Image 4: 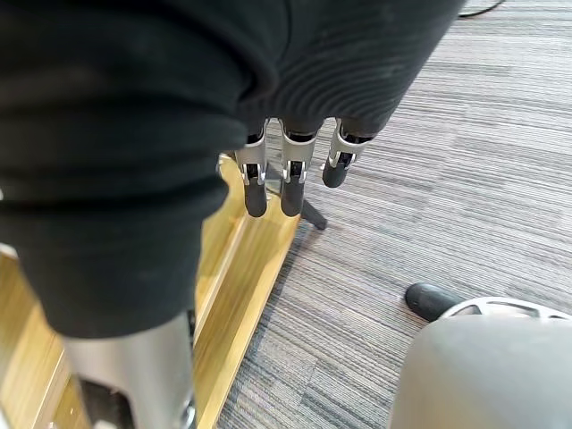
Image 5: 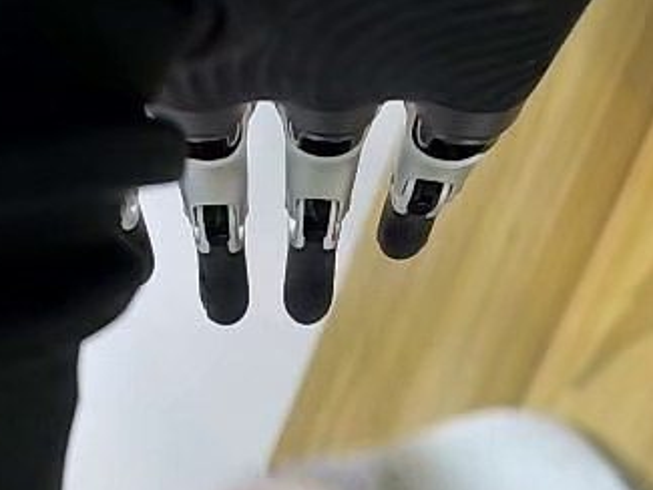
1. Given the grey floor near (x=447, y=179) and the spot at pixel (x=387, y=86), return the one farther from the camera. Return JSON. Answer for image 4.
{"answer": "grey floor near (x=447, y=179)"}
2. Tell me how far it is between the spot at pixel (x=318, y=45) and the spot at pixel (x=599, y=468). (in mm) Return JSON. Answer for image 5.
{"answer_mm": 69}
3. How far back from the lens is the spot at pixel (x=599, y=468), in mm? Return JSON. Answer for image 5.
{"answer_mm": 87}
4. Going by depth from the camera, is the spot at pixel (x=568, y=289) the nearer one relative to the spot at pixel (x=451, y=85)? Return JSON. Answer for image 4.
{"answer": true}
